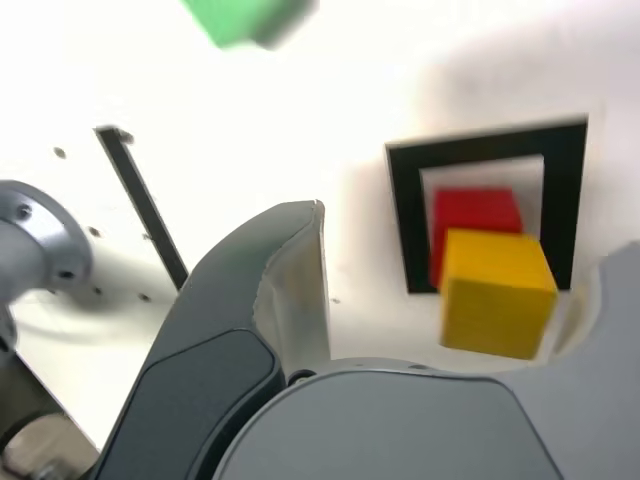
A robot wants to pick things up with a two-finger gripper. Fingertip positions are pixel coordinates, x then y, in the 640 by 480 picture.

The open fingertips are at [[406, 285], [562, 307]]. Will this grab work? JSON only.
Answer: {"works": true}

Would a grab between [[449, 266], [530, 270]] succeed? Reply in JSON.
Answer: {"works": false, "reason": "too_narrow"}

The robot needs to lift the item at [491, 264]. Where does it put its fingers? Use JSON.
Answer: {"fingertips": [[418, 270], [563, 277]]}

